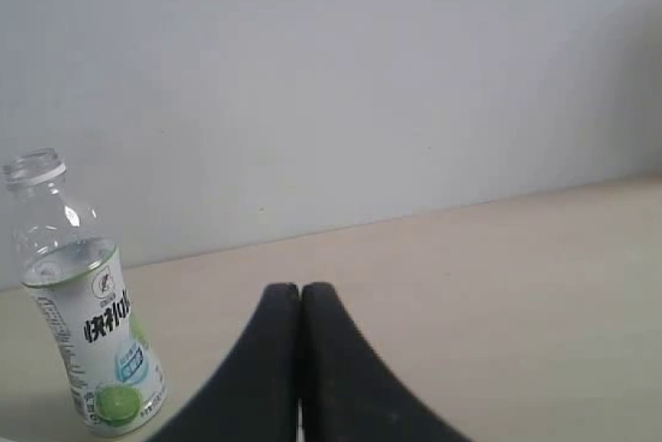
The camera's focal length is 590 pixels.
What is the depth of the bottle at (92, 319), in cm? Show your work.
Actual size ≈ 22.5 cm
Endpoints: (23, 155), (137, 426)
Apparent size = √((137 − 23)² + (426 − 155)²) = 294 px
Distance = focal length × actual size / apparent size = 590 × 22.5 / 294 = 45.2 cm
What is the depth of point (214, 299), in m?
0.64
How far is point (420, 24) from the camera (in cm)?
65.1
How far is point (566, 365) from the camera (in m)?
0.43
